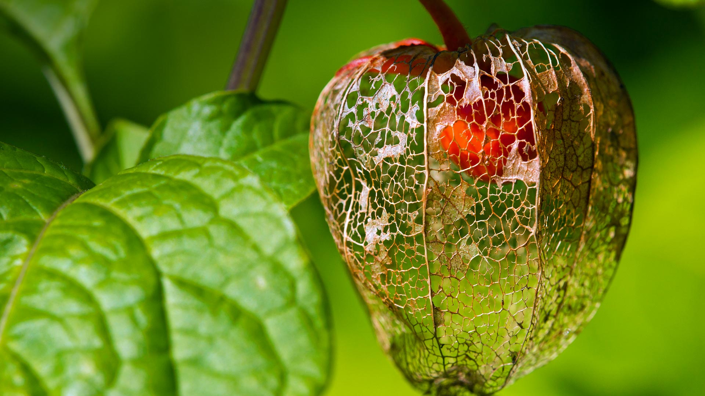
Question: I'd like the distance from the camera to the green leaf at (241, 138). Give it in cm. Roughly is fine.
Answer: Roughly 11 centimeters.

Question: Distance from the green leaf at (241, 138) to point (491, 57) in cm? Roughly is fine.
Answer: Roughly 4 centimeters.

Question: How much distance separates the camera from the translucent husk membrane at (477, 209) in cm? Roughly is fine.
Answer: Roughly 10 centimeters.

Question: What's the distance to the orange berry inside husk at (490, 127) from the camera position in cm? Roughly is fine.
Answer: Roughly 9 centimeters.

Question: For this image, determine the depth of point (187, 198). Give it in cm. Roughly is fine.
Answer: Roughly 8 centimeters.

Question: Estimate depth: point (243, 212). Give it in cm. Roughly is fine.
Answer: Roughly 7 centimeters.

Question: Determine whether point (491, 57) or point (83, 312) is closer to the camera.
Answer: Point (83, 312).

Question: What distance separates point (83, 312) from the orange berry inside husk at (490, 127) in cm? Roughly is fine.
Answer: Roughly 5 centimeters.

